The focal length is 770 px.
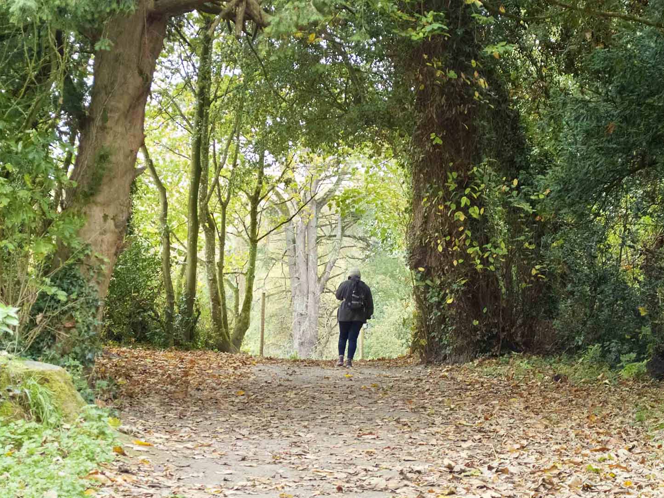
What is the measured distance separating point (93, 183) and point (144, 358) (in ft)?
18.6

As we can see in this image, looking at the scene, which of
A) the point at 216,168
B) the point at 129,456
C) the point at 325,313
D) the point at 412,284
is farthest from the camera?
the point at 325,313

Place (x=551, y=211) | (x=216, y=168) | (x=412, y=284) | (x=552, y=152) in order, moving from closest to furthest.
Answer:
1. (x=551, y=211)
2. (x=552, y=152)
3. (x=412, y=284)
4. (x=216, y=168)

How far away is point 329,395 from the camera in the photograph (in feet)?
34.6

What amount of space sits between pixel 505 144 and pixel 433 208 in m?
1.68

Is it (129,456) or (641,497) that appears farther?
(129,456)

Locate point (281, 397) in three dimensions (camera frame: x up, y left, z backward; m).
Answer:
(-2.01, 0.69, -10.37)

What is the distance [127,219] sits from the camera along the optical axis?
9.25 m

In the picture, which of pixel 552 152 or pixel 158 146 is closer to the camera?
pixel 552 152

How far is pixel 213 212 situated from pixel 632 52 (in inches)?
605

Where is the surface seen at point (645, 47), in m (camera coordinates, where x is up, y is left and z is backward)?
(2.28, -3.55, -8.64)

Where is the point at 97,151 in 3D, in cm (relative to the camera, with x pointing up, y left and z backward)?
(111, 269, -879)

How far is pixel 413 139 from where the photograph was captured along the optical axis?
13.9 meters

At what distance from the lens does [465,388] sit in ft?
35.8

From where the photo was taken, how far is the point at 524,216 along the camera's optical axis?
13.1 m

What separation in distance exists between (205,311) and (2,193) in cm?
1215

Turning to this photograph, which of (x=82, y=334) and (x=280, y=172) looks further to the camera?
(x=280, y=172)

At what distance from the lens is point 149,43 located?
9.27 meters

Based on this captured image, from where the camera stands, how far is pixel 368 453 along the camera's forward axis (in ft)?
22.2

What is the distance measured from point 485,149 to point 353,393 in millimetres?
5079

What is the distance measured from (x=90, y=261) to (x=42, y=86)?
1987 mm

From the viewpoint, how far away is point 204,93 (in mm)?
17056

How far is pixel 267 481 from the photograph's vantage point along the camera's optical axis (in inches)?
224
